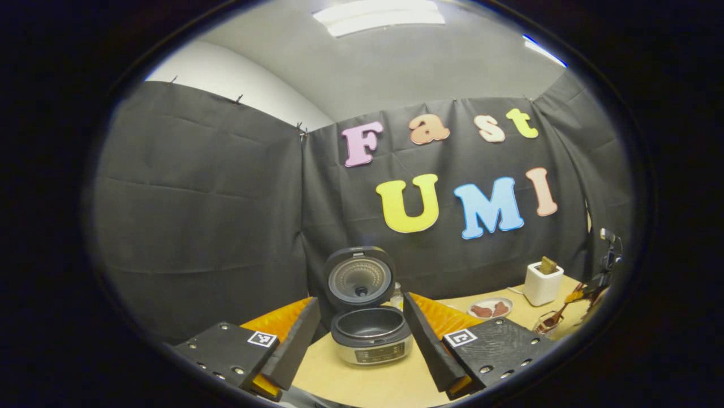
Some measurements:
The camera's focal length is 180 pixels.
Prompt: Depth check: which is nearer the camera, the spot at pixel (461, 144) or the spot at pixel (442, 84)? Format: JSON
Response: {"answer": "spot at pixel (461, 144)"}

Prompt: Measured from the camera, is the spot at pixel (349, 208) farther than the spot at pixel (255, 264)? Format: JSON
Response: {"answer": true}

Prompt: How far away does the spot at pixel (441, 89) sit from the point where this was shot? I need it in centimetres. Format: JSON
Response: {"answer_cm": 214.8}

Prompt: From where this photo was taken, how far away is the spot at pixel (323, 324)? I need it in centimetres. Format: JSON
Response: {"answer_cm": 105.1}

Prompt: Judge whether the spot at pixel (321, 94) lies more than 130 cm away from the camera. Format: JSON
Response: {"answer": true}

